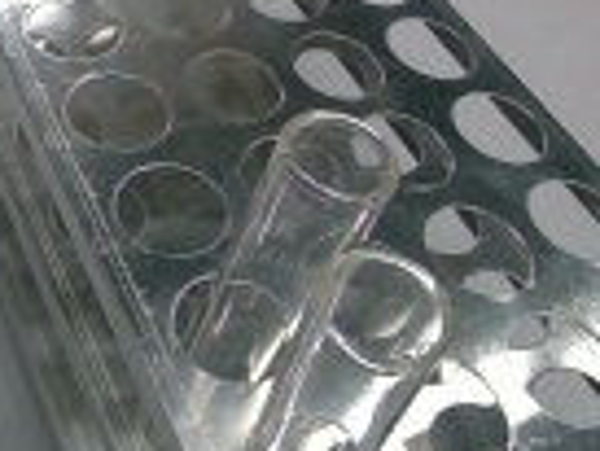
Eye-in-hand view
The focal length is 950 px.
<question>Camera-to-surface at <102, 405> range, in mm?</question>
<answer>165 millimeters</answer>
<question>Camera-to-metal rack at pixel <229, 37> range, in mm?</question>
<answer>187 millimeters</answer>
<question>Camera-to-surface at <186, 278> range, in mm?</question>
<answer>149 millimeters</answer>
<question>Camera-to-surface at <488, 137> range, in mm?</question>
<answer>191 millimeters</answer>
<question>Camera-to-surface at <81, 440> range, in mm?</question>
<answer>187 millimeters</answer>
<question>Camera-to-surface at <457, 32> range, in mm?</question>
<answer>209 millimeters</answer>
